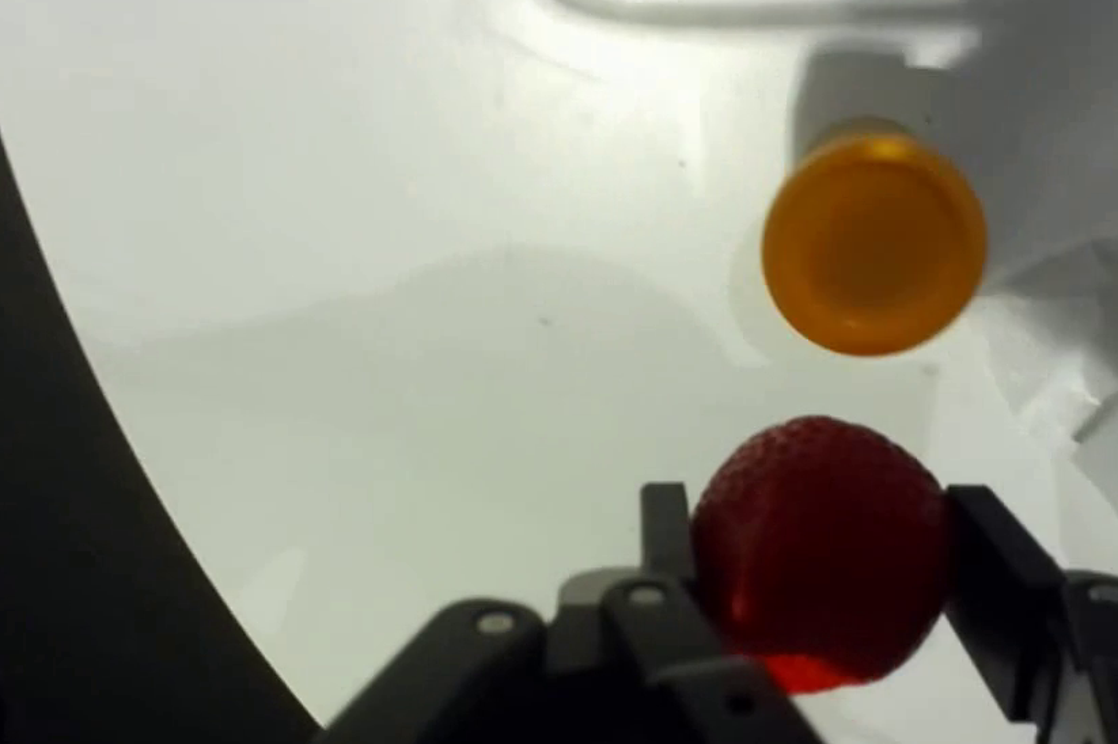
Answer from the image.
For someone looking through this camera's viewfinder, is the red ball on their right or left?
right

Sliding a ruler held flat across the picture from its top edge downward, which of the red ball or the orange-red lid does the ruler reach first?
the orange-red lid

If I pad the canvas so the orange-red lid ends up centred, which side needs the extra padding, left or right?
right

